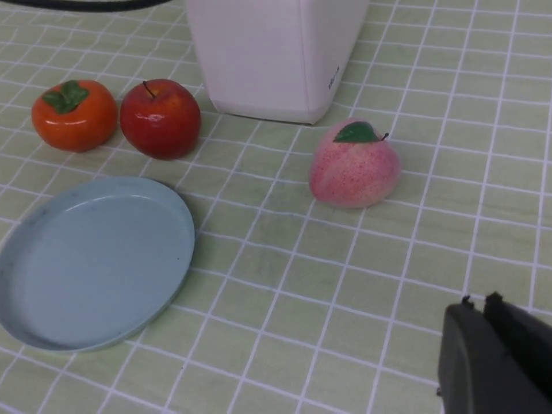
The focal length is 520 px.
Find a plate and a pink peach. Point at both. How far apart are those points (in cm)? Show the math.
Plate: at (95, 257), depth ≈ 49.3 cm
Pink peach: at (356, 167), depth ≈ 42.7 cm
Difference across the image ≈ 24.9 cm
Depth difference = 49.3 - 42.7 = 6.6 cm
Distance = √(difference across the image² + depth difference²) = √(24.9² + 6.6²) = 25.8 cm
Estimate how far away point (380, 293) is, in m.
0.424
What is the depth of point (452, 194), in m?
0.473
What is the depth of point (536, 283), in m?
0.406
